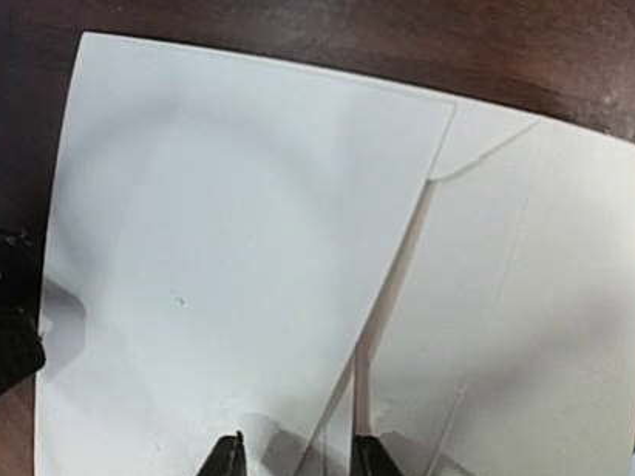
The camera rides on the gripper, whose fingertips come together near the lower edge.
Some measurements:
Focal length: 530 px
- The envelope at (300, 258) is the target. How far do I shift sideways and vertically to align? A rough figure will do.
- Right: 0.00m and up: 0.03m.
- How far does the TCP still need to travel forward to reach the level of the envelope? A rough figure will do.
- 0.02m.
